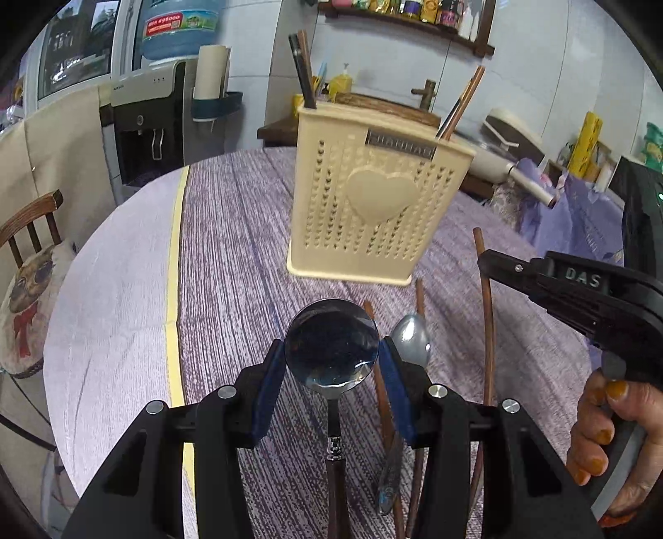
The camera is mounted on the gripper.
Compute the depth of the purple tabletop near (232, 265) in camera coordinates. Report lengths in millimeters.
240

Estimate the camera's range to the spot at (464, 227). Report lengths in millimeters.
394

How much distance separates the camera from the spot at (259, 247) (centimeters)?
26.4

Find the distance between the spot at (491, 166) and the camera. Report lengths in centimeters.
60.6

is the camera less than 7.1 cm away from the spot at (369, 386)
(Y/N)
N

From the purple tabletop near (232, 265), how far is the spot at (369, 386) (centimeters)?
16.9

